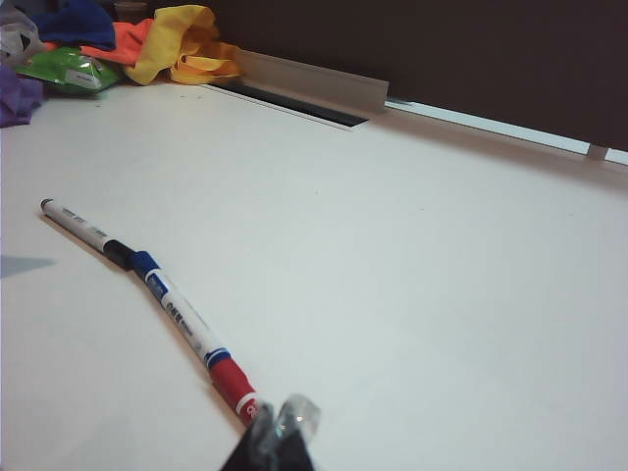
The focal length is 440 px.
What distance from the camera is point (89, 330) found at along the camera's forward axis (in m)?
0.30

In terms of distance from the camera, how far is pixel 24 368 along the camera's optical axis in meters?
0.28

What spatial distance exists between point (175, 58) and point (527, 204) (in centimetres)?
70.6

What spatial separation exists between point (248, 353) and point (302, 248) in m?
0.13

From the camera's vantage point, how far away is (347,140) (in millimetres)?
650

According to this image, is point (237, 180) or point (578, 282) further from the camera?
point (237, 180)

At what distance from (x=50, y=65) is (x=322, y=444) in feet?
2.56

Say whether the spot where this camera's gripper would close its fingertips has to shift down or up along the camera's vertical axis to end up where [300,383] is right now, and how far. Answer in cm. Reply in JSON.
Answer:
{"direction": "down", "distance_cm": 5.5}

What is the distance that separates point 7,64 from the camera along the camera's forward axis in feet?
2.29

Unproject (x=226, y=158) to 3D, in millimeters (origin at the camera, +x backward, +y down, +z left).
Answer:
(-574, -97, 120)

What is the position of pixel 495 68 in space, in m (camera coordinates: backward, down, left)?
(-0.643, -0.238, -0.251)

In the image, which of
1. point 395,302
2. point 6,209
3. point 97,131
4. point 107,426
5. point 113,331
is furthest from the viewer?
point 97,131

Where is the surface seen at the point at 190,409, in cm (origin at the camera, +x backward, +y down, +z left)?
(-25.7, 10.1, 7.4)

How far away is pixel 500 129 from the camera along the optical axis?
28.34 inches

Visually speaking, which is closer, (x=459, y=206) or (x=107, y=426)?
(x=107, y=426)

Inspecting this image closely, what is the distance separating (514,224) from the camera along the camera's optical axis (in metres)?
0.46

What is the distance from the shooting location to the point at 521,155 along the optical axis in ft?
2.05

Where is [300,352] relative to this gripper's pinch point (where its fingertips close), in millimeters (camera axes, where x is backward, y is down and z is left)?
(-202, 42, 4)

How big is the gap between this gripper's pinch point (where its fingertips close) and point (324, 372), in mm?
196

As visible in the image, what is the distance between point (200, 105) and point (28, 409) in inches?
23.75

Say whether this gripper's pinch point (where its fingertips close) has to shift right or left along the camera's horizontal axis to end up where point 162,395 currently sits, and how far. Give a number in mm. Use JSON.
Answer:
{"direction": "left", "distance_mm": 83}

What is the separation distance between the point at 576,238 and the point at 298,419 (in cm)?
33.7

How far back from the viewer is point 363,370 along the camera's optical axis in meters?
0.29

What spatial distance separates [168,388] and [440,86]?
0.61 metres

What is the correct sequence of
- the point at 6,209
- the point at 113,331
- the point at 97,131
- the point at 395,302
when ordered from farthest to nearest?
the point at 97,131 → the point at 6,209 → the point at 395,302 → the point at 113,331

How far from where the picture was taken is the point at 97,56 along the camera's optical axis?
2.577 feet

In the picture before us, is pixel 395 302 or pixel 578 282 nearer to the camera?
pixel 395 302
